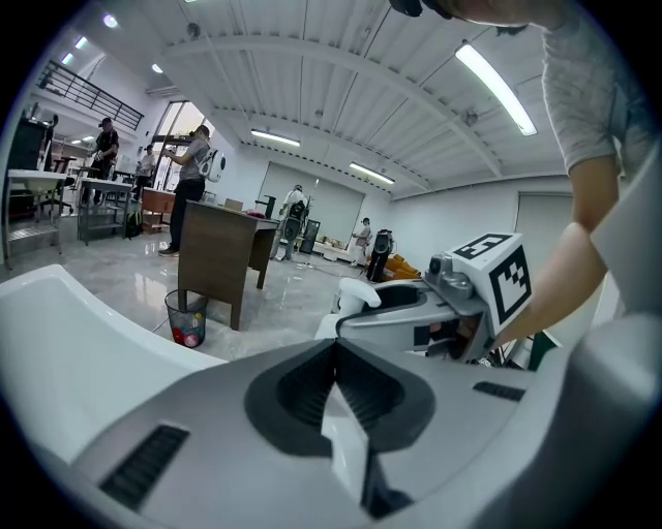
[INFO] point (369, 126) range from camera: 226 centimetres.
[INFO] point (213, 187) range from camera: 395 centimetres.
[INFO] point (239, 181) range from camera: 405 centimetres.
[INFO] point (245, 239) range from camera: 81 centimetres.
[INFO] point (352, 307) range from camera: 15 centimetres.
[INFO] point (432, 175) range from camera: 304 centimetres.
